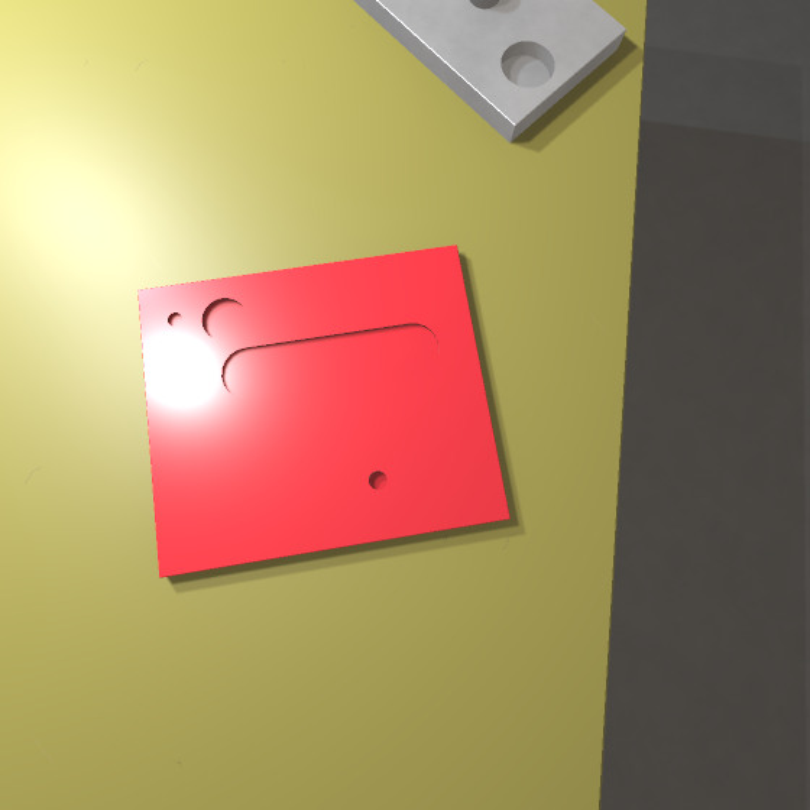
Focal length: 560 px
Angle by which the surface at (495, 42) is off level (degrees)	0 degrees
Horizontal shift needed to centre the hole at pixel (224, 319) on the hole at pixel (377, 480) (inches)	6 inches
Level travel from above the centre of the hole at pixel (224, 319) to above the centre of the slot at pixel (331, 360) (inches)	3 inches
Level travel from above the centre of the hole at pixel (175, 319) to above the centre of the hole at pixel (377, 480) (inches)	7 inches
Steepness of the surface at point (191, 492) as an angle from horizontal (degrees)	0 degrees
